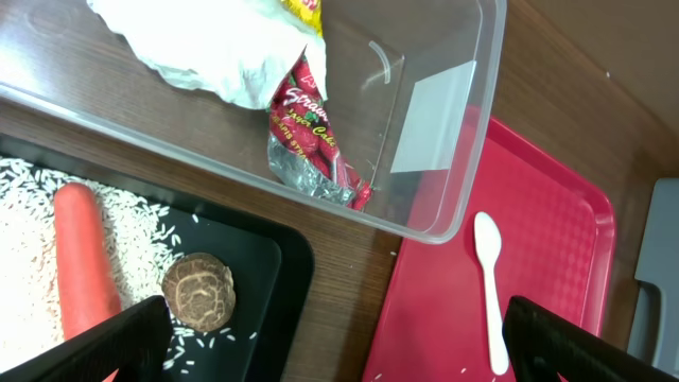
1. sideways offset the black tub at (266, 266) vs gripper
Give it in meters. Roughly is fine. Digits only. Use signs: + is right.
-0.05
2. How far does the TCP still need to travel forward to reach the level of the black tub at (266, 266) (meters)? Roughly is fine. Digits only.
0.13
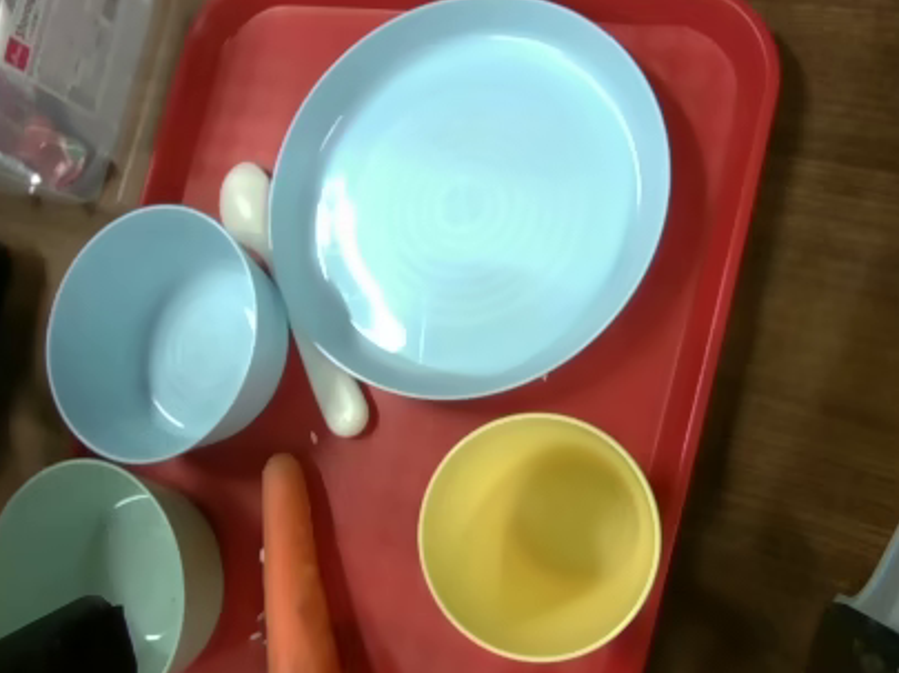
3. sideways offset the yellow cup at (540, 536) vs gripper
Give it in meters. Roughly is fine. Digits only. Use signs: + is right.
0.03
4. How far does the TCP still need to travel forward to reach the level of the plate at (469, 185) (meters)? Roughly is fine. Digits only.
0.27
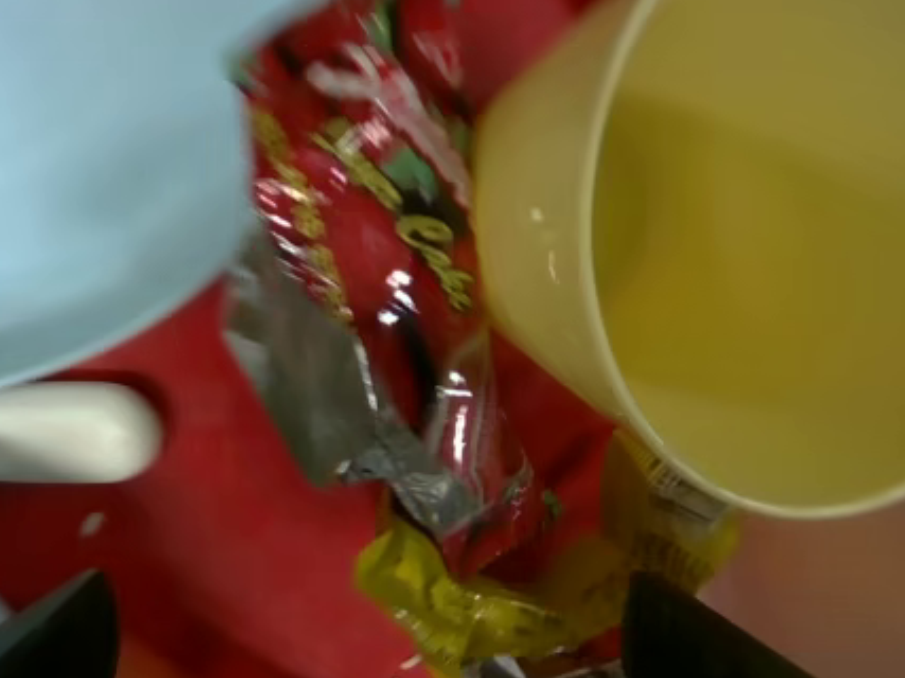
5. sideways offset the red tray at (185, 551) vs gripper
Give it in meters. Roughly is fine. Digits only. Positive means right.
-0.04
6. How far does the TCP still need to travel forward to reach the level of the red tray at (185, 551) (meters)? Roughly is fine. Digits only.
0.05
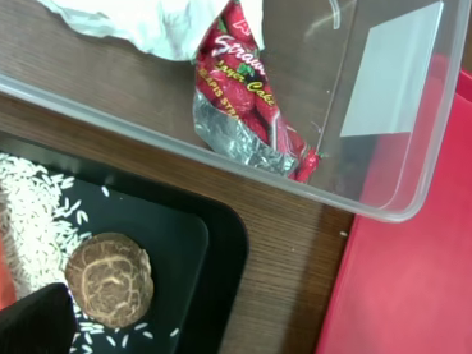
7. sideways offset the red wrapper at (239, 82) vs gripper
Give it in meters. Roughly is fine. Digits only. Positive means right.
-0.02
8. How far does the TCP still need to travel forward to reach the level of the red wrapper at (239, 82) (meters)? Roughly is fine. Digits only.
0.14
